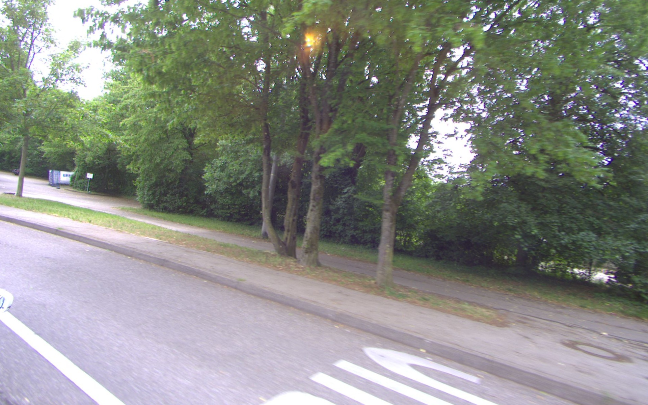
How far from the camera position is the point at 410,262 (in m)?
13.8

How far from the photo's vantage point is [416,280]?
32.8 ft

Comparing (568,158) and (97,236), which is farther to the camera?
(97,236)

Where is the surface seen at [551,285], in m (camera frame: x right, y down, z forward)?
(8.18, 2.55, 12.04)

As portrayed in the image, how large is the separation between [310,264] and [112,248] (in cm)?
458

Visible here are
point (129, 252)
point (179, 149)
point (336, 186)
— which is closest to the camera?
point (129, 252)

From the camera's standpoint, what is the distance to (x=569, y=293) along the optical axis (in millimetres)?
10846

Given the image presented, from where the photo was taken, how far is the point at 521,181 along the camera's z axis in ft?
39.9

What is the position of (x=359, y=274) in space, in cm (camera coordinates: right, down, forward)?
(96, 172, 949)

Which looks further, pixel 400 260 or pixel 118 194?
pixel 118 194

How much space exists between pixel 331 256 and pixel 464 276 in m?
5.07

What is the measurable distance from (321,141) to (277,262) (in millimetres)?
3262

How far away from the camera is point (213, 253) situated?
346 inches

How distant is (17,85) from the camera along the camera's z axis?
528 inches

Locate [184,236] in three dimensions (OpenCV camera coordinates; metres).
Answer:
(-4.99, 0.84, 11.78)

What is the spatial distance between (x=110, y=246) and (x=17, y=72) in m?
12.2

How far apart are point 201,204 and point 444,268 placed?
1620 cm

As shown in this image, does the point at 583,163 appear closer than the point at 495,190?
Yes

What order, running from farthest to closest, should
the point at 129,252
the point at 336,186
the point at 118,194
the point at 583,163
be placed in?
the point at 118,194 > the point at 336,186 > the point at 129,252 > the point at 583,163

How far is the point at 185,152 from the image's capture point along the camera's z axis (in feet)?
63.3

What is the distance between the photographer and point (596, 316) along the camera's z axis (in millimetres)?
8444

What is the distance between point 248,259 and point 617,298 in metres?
11.5

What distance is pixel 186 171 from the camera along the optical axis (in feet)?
77.3
